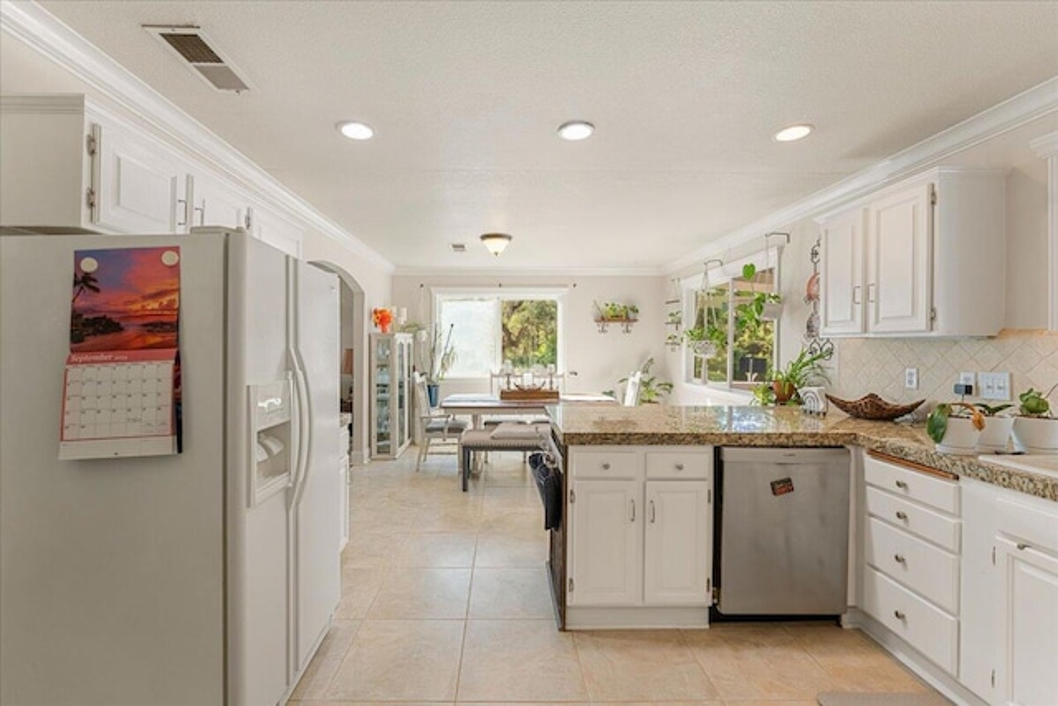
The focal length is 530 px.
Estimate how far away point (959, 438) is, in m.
2.02
